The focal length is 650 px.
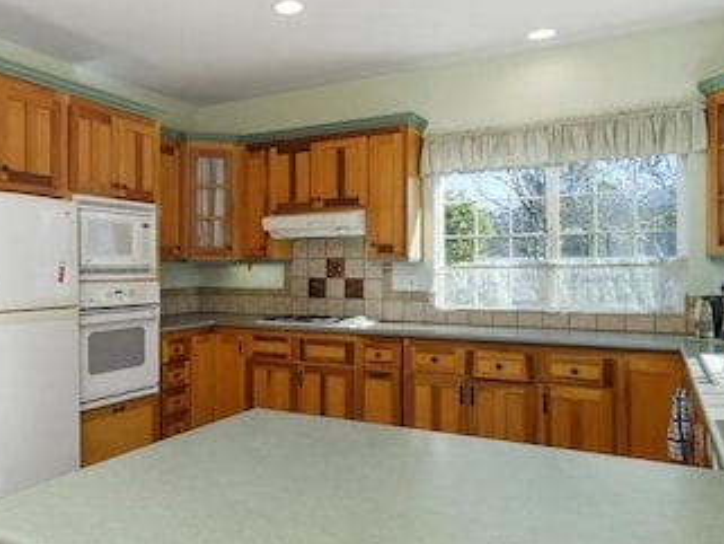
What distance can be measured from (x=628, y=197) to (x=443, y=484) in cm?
324

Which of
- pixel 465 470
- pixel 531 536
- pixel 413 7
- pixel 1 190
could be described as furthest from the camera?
pixel 413 7

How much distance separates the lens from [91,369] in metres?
3.27

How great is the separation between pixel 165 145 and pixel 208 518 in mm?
3800

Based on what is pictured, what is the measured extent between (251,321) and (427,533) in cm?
359

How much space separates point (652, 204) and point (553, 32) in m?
1.10

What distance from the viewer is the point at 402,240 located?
4192mm

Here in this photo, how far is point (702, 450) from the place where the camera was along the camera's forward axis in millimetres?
2526

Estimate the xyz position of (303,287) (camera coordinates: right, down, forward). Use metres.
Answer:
(-0.46, 0.12, 4.77)

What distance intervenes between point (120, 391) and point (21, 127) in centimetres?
150

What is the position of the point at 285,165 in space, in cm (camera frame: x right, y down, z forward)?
(-56, -74, 450)

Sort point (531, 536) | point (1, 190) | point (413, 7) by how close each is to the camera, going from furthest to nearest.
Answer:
point (413, 7) > point (1, 190) > point (531, 536)

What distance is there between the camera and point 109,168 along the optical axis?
11.3 ft

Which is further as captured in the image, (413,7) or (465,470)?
(413,7)

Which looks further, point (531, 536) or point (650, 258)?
point (650, 258)

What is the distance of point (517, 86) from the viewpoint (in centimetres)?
418

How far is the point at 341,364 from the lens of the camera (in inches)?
157

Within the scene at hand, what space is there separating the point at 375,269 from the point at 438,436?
122 inches

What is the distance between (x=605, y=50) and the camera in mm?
3993

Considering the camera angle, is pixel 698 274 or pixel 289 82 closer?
pixel 698 274

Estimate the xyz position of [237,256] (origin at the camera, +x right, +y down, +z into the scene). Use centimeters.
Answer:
(-92, -11, 463)

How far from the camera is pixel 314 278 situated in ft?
15.5

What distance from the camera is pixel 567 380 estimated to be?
11.6 feet
